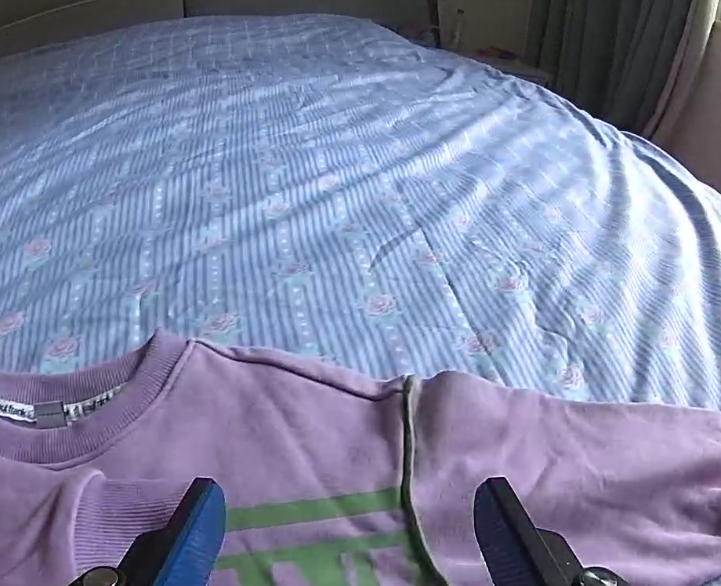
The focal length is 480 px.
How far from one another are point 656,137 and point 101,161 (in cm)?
167.4

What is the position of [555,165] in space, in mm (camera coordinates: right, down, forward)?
(242, -165, 558)

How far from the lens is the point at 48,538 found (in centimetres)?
14.6

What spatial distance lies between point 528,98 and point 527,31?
4.835 feet

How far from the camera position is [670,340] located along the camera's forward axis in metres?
0.311

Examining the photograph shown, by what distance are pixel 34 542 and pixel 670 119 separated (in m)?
1.854

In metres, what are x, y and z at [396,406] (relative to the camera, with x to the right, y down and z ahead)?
(0.019, 0.057, 0.238)

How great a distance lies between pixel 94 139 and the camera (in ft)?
1.779

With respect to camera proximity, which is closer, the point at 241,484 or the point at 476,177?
the point at 241,484

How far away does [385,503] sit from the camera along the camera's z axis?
0.653 feet

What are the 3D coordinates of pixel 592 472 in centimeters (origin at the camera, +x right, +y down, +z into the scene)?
(12.0, 8.8, 21.3)

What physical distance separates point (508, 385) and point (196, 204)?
0.288 m

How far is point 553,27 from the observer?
181.9cm

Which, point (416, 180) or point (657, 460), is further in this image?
point (416, 180)

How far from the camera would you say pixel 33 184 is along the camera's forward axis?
1.442 feet

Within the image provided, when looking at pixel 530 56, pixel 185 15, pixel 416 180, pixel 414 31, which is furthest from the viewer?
pixel 530 56

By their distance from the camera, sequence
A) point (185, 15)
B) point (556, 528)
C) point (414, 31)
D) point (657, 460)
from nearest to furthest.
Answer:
1. point (556, 528)
2. point (657, 460)
3. point (185, 15)
4. point (414, 31)

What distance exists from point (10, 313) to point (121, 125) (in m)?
0.403

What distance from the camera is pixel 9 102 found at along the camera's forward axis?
0.906 metres

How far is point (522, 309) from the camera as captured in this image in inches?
12.78

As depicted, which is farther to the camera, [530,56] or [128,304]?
[530,56]

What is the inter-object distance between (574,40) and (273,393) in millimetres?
2082

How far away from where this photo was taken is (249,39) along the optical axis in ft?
3.732
